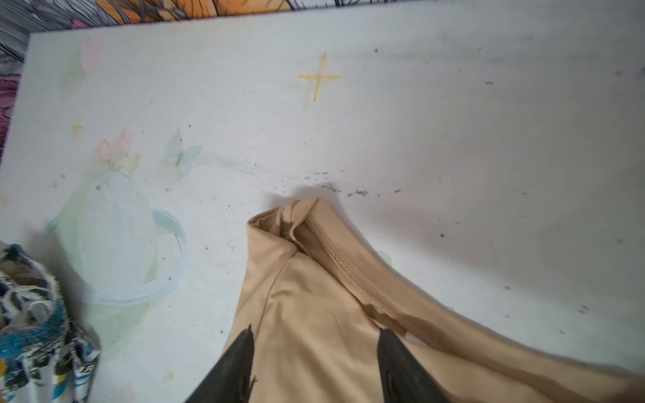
gripper approach offset of the cloth at pixel <314, 296>:
5.7 cm.
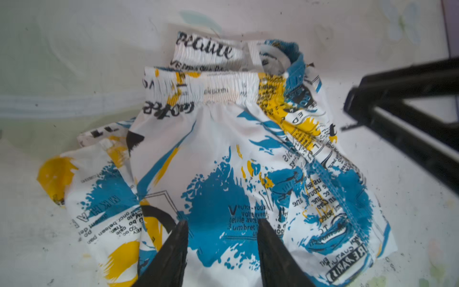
gripper approach offset of the printed garment at pixel <223, 161>:
5.0 cm.
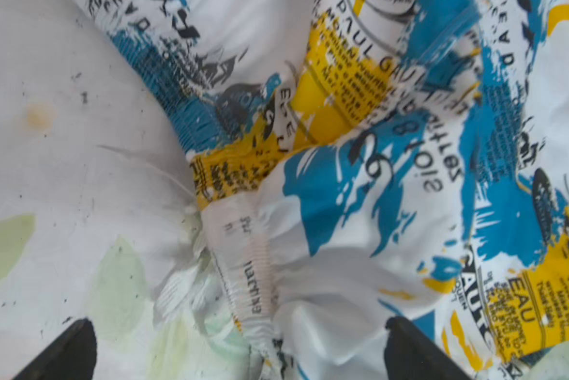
gripper approach offset of the gathered elastic waistband at pixel <243, 276>:
4.6 cm.
